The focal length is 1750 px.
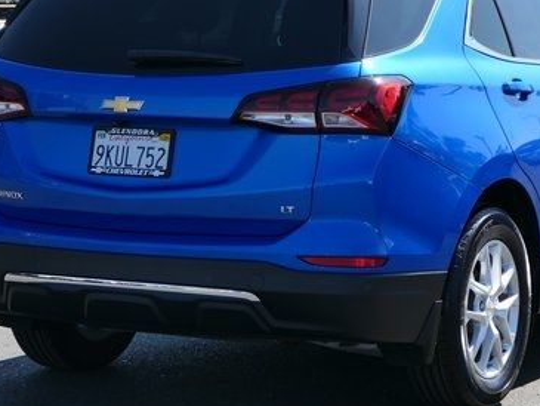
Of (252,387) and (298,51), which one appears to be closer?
(298,51)

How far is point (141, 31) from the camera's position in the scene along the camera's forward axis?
6.05 m

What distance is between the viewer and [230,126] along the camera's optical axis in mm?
5783

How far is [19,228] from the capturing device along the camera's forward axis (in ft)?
20.2

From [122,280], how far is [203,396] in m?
1.01

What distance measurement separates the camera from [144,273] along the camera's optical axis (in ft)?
19.2

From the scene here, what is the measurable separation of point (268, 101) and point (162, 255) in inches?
24.5

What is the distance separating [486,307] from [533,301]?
0.54 meters

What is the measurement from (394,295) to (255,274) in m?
0.47

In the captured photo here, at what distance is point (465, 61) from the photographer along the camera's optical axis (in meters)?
6.25

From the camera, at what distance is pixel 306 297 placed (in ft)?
18.7

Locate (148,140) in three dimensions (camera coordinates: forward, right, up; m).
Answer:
(5.91, -0.41, 0.21)

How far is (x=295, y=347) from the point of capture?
25.2 ft

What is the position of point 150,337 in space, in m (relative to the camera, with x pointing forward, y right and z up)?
(7.86, -0.54, -0.60)

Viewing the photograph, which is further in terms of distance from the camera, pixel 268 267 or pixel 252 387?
pixel 252 387

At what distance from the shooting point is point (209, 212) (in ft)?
19.0

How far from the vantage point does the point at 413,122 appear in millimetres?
5838

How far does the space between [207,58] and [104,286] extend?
0.84 meters

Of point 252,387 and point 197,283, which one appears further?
point 252,387

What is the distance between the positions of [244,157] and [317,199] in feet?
0.92

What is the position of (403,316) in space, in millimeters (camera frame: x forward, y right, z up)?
(5829, 444, -378)
